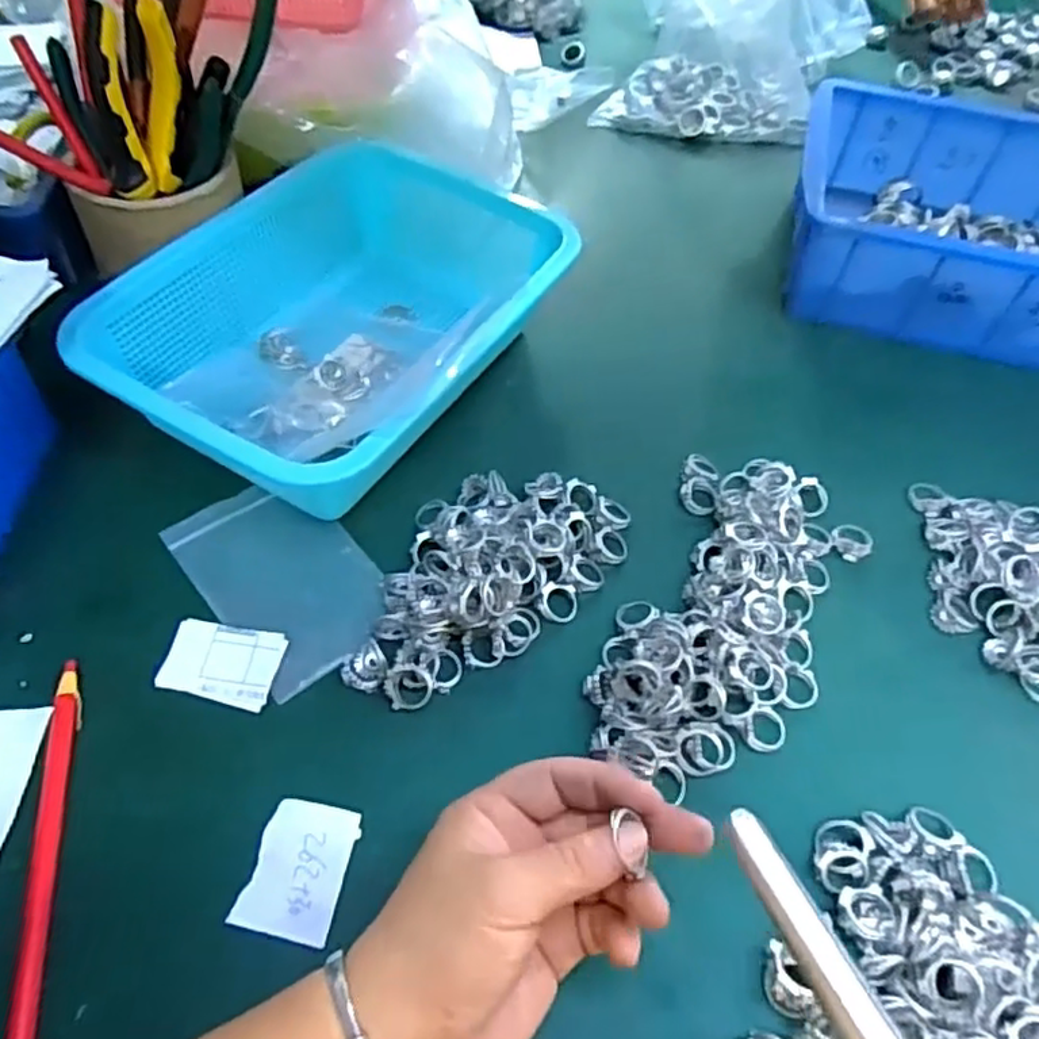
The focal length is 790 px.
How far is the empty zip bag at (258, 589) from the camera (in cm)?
42.1
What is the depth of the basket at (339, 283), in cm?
48.6
